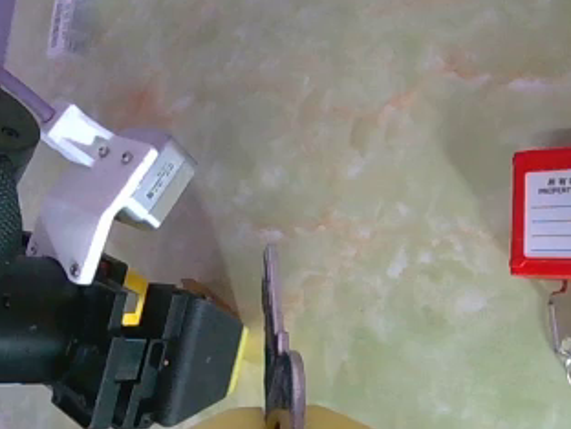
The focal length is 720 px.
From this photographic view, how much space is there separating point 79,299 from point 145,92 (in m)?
0.209

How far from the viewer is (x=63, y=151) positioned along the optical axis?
0.324m

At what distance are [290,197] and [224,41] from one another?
118 millimetres

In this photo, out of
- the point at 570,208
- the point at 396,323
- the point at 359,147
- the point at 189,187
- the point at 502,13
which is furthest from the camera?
the point at 189,187

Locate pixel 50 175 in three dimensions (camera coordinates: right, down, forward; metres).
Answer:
(-0.189, -0.032, 0.567)

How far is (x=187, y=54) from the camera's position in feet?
1.482

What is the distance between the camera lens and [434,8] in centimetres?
31.7

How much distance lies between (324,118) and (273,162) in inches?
1.57

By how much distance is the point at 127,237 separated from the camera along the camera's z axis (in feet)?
1.559

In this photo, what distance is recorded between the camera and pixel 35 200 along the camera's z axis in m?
0.581

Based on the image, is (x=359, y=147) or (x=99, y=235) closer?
(x=99, y=235)

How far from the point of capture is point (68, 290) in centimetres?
30.8

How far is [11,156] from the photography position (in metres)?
0.229

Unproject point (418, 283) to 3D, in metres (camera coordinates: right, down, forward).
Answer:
(0.056, 0.029, 0.309)

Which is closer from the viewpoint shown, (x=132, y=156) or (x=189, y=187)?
(x=132, y=156)

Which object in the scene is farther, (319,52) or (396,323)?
(319,52)

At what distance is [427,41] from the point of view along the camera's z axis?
318 mm

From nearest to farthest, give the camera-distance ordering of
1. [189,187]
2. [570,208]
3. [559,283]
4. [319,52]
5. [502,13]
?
[570,208] → [559,283] → [502,13] → [319,52] → [189,187]

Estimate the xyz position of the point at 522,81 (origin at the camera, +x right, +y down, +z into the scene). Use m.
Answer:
(0.094, -0.053, 0.283)

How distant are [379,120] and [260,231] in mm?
92

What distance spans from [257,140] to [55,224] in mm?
122

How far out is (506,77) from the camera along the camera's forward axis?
0.288 m

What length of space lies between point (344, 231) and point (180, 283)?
0.130 meters
